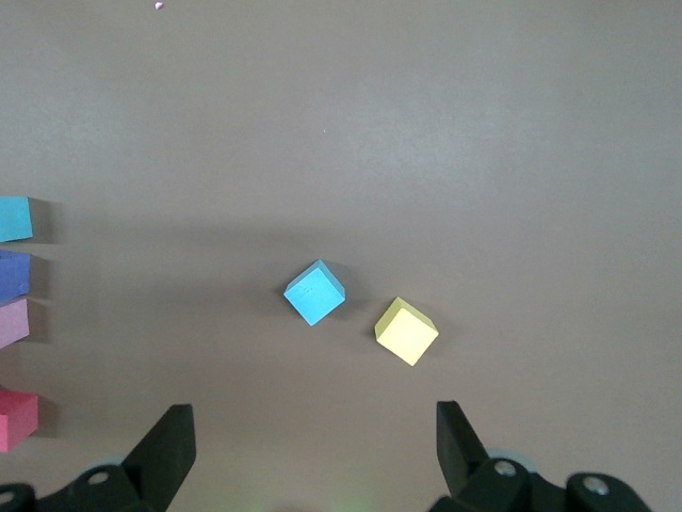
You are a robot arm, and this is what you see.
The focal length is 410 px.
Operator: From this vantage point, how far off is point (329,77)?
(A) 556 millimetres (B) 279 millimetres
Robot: (A)
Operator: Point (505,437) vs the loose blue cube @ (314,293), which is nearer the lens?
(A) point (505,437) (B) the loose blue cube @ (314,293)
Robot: (B)
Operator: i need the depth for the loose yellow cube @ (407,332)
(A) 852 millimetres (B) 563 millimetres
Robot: (B)
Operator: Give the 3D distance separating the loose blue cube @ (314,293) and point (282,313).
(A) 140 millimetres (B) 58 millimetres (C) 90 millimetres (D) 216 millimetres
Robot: (C)
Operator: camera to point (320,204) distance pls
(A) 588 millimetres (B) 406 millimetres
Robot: (A)
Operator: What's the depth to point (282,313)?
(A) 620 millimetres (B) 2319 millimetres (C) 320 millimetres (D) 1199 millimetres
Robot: (A)
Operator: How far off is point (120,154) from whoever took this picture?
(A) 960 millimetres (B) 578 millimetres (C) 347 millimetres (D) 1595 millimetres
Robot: (B)
